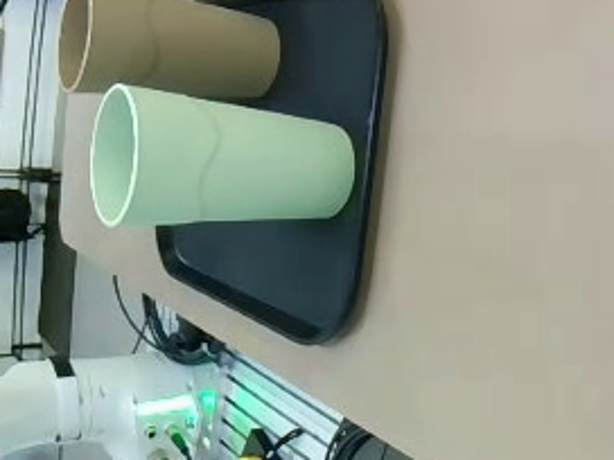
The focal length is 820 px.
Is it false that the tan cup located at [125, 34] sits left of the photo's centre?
no
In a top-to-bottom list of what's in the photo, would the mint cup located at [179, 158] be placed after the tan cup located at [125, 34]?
yes
